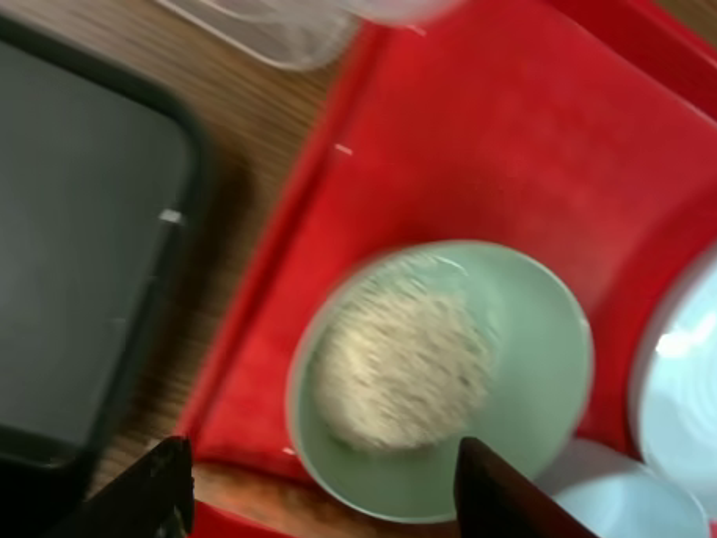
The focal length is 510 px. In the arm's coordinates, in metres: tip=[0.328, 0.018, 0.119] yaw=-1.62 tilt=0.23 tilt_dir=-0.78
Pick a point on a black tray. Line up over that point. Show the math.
Black tray: pixel (18, 165)
Spot straight below the gripper: (278, 278)
Gap right in the picture: about -0.096 m
Gap up in the picture: about 0.047 m
Picture right, in the arm's axes = (cos(yaw), sin(yaw)) = (cos(-1.62), sin(-1.62)) = (-0.049, -0.999)
Picture up, in the arm's axes = (-sin(yaw), cos(yaw)) = (0.999, -0.049)
Move = gap right * picture right + gap up * picture up = -0.096 * (-0.049, -0.999) + 0.047 * (0.999, -0.049) = (0.052, 0.094) m
Goal = tip + move = (0.328, 0.018) + (0.052, 0.094) = (0.380, 0.112) m
Length of the move = sqrt(0.052^2 + 0.094^2) = 0.107 m
Lined up to begin with (within 0.02 m)? 0.107 >= 0.02, so no
